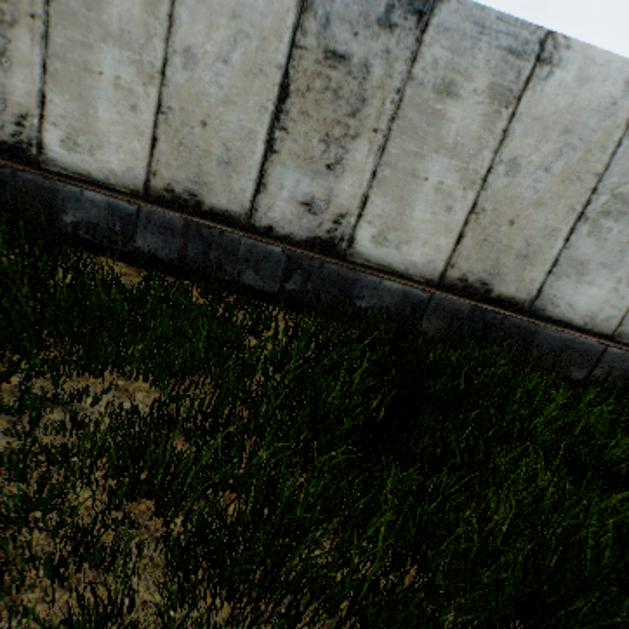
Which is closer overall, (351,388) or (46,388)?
(46,388)

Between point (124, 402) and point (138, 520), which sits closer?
point (138, 520)

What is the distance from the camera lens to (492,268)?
6.82 meters

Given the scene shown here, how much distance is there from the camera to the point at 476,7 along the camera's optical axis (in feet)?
18.4

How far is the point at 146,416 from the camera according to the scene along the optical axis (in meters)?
4.49

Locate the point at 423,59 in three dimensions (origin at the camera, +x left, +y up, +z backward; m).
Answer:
(-1.12, 2.62, -5.84)

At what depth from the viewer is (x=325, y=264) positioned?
6839 millimetres

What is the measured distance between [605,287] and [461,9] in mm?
3659

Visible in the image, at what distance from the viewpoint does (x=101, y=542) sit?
138 inches

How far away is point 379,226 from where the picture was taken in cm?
664

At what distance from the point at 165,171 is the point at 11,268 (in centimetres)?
202

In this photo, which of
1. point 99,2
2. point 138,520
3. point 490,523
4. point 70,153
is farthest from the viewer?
point 70,153

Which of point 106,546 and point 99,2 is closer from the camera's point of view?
point 106,546

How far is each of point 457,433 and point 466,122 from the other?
3375mm

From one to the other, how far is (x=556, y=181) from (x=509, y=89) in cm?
117

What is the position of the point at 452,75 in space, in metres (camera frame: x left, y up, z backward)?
(-1.44, 2.48, -5.90)

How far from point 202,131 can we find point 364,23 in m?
2.02

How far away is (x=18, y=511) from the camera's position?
11.0ft

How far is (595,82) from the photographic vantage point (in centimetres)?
588

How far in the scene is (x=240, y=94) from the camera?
605 centimetres

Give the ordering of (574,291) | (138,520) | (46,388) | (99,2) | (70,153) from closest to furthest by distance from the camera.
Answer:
(138,520) → (46,388) → (99,2) → (70,153) → (574,291)

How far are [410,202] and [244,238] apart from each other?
2.02 metres

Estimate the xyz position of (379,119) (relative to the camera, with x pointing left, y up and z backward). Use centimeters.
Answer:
(-70, 211, -611)
